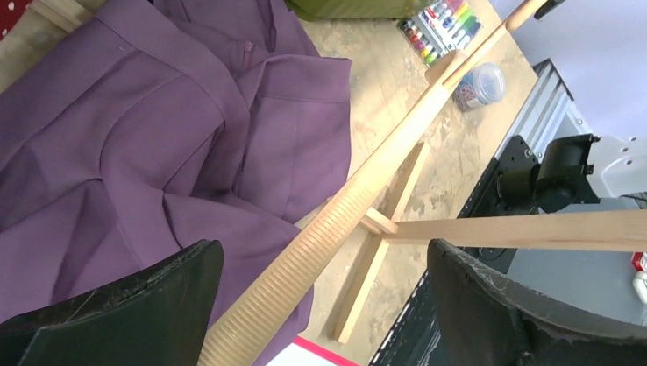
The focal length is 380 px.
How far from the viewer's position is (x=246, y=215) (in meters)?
0.245

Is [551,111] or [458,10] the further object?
[551,111]

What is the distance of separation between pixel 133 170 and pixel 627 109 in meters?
0.819

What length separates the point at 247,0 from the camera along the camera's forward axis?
411mm

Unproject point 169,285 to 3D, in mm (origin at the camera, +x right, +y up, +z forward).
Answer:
(-42, -28, 104)

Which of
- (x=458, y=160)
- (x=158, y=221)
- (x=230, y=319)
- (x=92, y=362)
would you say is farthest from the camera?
(x=458, y=160)

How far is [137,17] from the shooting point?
11.04 inches

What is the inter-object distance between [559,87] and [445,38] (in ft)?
1.022

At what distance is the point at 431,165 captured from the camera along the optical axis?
52.7cm

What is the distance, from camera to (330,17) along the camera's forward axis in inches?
17.54

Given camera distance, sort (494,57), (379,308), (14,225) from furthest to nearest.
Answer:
(494,57)
(379,308)
(14,225)

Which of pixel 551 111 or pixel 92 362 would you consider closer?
pixel 92 362

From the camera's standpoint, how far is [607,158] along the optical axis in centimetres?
42.4

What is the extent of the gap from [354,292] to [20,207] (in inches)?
12.15

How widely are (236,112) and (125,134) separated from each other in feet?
0.270

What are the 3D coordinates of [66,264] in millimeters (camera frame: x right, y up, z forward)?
(-163, -52, 246)

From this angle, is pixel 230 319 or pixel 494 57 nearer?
pixel 230 319

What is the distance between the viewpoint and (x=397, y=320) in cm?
46.4

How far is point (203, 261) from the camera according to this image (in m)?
0.130

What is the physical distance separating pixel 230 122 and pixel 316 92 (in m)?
0.097

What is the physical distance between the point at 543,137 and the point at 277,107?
54.4 cm

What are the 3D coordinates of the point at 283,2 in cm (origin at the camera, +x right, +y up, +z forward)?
(-4.3, 19.8, 41.3)

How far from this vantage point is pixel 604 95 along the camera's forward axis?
675 millimetres
